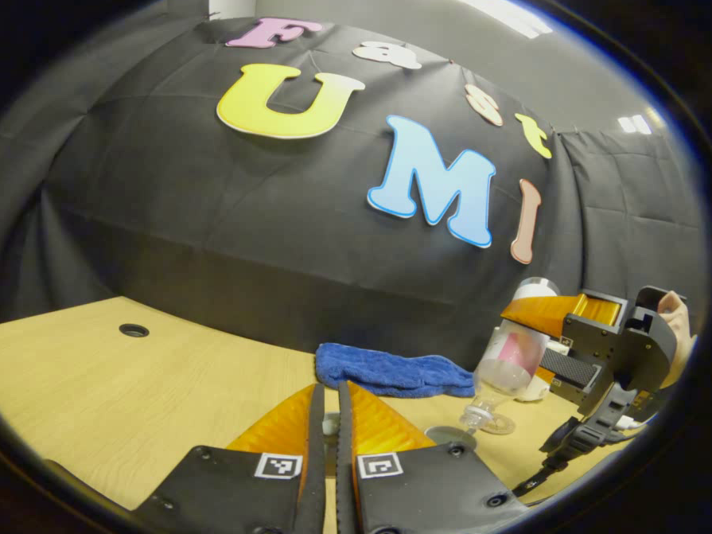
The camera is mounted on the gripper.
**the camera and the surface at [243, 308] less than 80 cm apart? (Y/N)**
Y

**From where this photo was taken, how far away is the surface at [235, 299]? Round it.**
About 49 cm from the camera.

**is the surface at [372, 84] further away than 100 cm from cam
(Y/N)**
N

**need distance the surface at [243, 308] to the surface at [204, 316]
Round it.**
Somewhere around 10 cm.

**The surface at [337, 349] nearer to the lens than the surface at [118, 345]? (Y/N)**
N

